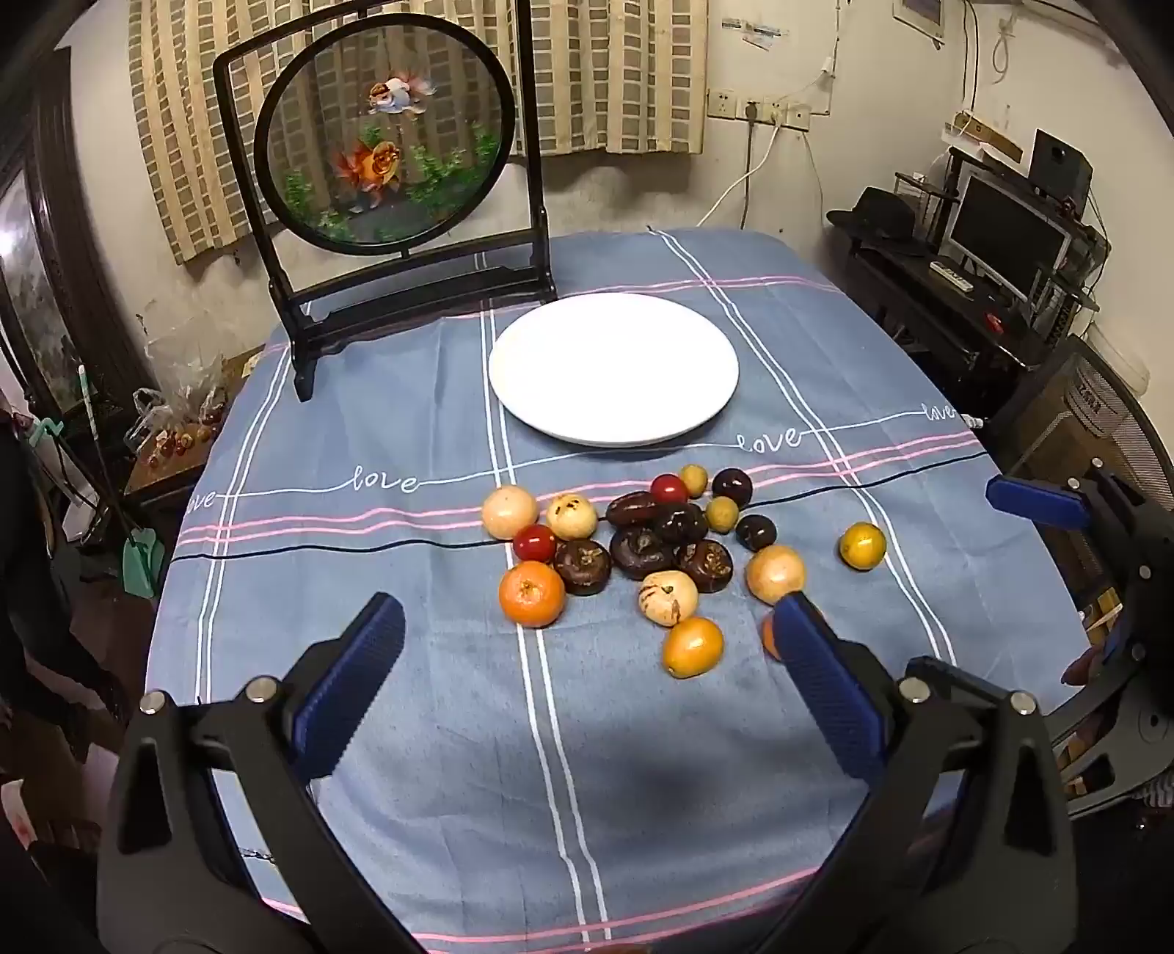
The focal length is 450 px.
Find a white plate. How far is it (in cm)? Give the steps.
Position in the image: (613, 368)
Edge pixels: (489, 370), (739, 370)
Span in pixels = 739 - 489 = 250 px
Actual span ≈ 25.6 cm
Distance = focal length * actual span / span in pixels = 450 * 25.6 / 250 = 46.1 cm
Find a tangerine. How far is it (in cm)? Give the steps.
Position in the image: (533, 595)
Edge pixels: (512, 569), (552, 622)
Span in pixels = sqrt((552 - 512)^2 + (622 - 569)^2) = 66 px
Actual span ≈ 4.6 cm
Distance = focal length * actual span / span in pixels = 450 * 4.6 / 66 = 31.4 cm
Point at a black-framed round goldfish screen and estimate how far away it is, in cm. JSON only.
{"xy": [386, 140], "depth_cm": 36.6}
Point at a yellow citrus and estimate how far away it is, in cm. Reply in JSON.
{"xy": [863, 545], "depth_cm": 30.3}
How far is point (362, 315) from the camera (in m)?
0.517
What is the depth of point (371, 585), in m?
0.321
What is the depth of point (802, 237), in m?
1.225
